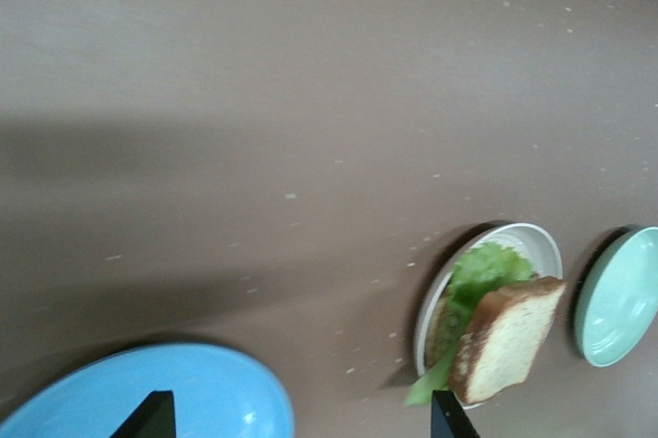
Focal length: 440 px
<question>the move, not forward, that aims the claw at the lettuce leaf at (489, 267)? (Unit: cm)</question>
<answer>right 14.8 cm, then up 1.5 cm</answer>
<question>Robot, how far are your fingertips from the slice at (511, 320)? (Unit: cm)</question>
<answer>roughly 23.8 cm</answer>
<question>camera to the lettuce leaf at (489, 267) distance pls
(Unit: cm)</question>
<answer>roughly 38.0 cm</answer>
